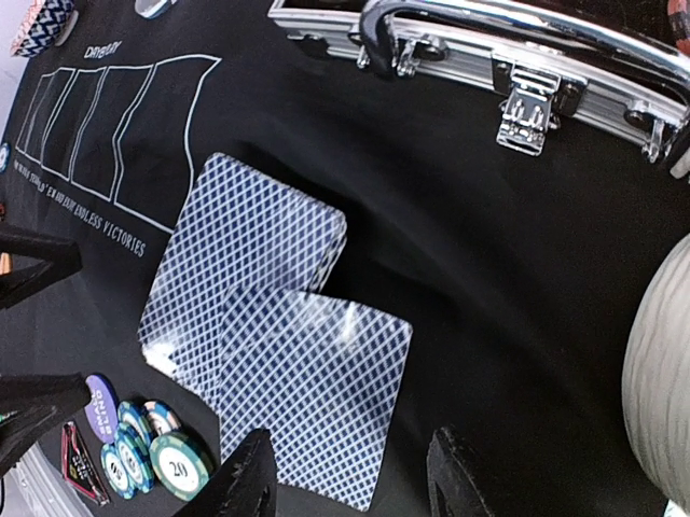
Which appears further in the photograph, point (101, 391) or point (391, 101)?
point (101, 391)

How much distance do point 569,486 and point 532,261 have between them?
0.079 metres

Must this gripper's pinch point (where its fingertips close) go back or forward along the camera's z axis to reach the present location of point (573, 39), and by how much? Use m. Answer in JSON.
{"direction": "back", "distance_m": 0.026}

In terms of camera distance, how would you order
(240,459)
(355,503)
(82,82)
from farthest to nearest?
(82,82) → (355,503) → (240,459)

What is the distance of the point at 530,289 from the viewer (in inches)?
4.21

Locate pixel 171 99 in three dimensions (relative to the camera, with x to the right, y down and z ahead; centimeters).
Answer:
(-9.5, -8.5, 17.2)

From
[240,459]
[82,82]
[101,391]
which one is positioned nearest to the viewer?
[240,459]

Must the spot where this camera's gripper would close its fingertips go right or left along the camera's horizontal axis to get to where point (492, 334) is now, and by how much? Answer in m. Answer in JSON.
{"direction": "right", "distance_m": 0.043}

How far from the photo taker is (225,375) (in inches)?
4.75

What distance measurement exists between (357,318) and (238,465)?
54 millimetres

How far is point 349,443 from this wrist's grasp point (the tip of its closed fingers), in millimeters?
24

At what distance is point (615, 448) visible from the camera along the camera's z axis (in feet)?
0.286

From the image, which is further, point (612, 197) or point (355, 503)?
point (355, 503)

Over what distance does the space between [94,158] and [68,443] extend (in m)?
0.216

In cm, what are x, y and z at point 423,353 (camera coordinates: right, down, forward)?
(2.5, 3.1, 11.4)

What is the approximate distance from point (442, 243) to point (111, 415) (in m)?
0.216

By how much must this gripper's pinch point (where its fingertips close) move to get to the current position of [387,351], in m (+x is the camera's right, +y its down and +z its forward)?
(0.011, -0.024, 0.013)

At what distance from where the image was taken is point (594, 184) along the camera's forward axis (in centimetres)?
10.2

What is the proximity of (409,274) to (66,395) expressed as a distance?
0.128 meters

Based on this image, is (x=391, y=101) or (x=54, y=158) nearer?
(x=391, y=101)

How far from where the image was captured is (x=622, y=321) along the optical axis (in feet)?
0.310

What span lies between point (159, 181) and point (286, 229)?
0.349 ft

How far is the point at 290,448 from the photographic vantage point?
0.119 metres

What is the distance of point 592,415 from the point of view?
92 mm

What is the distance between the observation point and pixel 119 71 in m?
0.211

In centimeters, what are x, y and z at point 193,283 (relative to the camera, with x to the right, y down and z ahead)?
(-5.7, 1.0, 12.9)

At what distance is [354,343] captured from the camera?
0.355 feet
